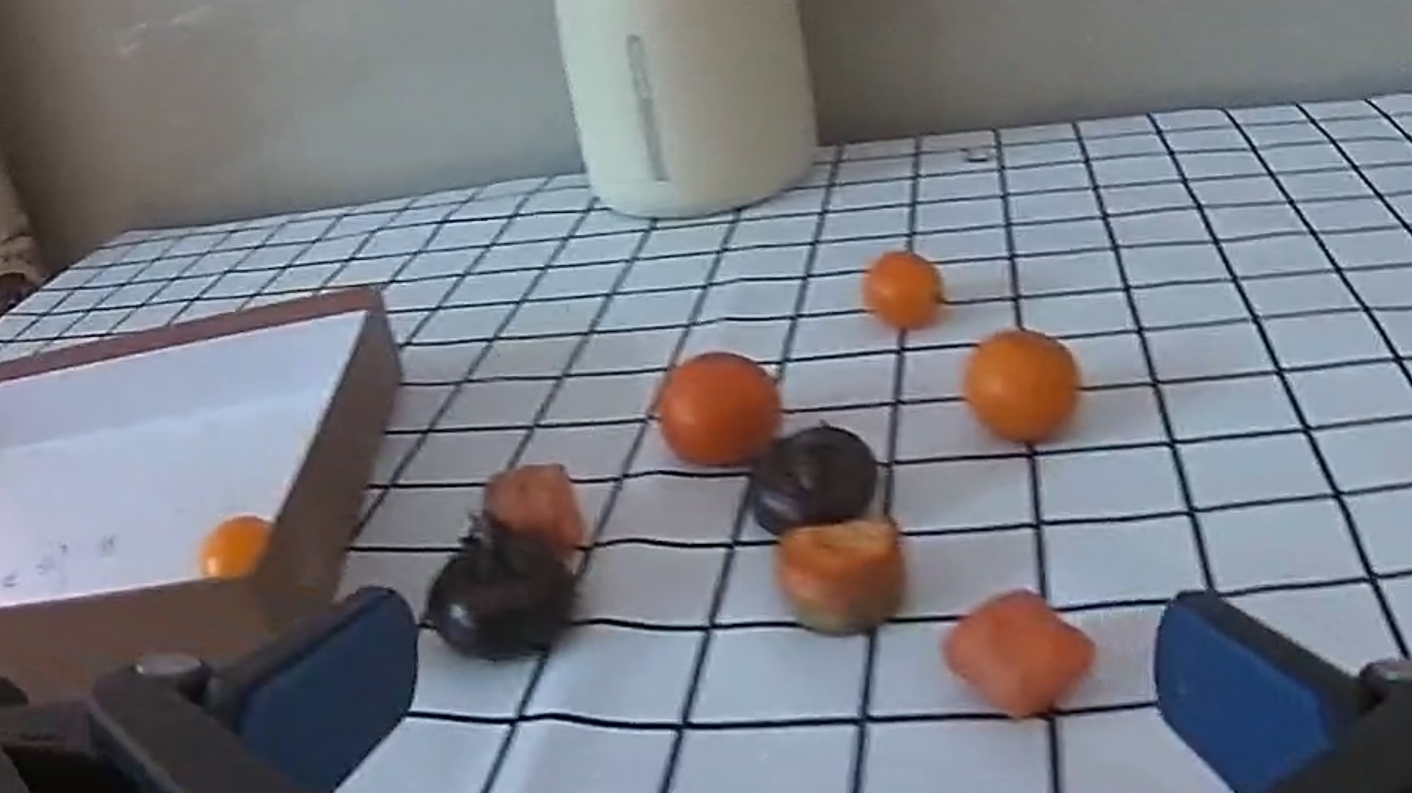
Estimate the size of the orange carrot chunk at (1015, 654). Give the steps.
Physical span ≈ 2.6 cm
Edges: (983, 695), (1052, 610)
Span in pixels = √((1052 − 983)² + (695 − 610)²) = 109 px
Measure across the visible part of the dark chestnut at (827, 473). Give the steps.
Physical span ≈ 3.9 cm
Edges: (751, 488), (876, 465)
Span in pixels = √((876 − 751)² + (488 − 465)²) = 127 px
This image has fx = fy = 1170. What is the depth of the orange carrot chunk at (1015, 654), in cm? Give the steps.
Distance = focal length × physical span / span in pixels = 1170 × 2.6 / 109 = 27.9 cm
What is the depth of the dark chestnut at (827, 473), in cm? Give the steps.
Distance = focal length × physical span / span in pixels = 1170 × 3.9 / 127 = 35.9 cm
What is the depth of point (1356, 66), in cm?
65.4
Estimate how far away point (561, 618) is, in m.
0.323
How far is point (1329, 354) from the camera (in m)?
0.402
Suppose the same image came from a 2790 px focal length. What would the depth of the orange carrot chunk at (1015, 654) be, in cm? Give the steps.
Distance = focal length × physical span / span in pixels = 2790 × 2.6 / 109 = 66.6 cm
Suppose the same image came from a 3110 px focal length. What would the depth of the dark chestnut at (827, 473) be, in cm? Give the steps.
Distance = focal length × physical span / span in pixels = 3110 × 3.9 / 127 = 95.5 cm
